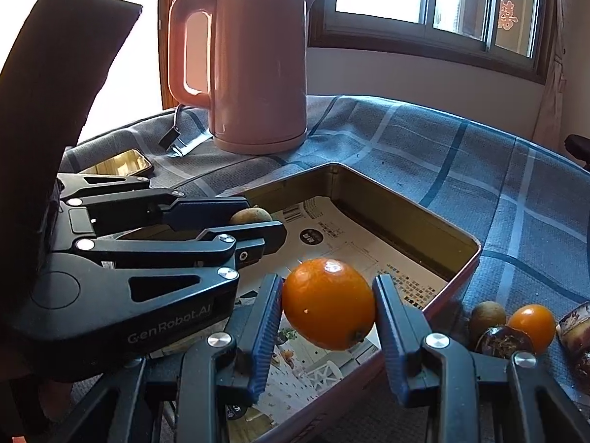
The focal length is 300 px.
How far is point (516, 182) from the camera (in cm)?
32.0
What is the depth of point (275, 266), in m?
0.216
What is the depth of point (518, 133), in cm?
184.5
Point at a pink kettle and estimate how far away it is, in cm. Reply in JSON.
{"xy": [254, 99], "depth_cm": 35.8}
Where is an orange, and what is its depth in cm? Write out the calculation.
Location: (328, 301)
Edges: (299, 333), (359, 273)
Span in pixels = sqrt((359 - 299)**2 + (333 - 273)**2) = 85 px
Actual span ~ 3.2 cm
Distance = focal length * actual span / span in pixels = 300 * 3.2 / 85 = 11.3 cm
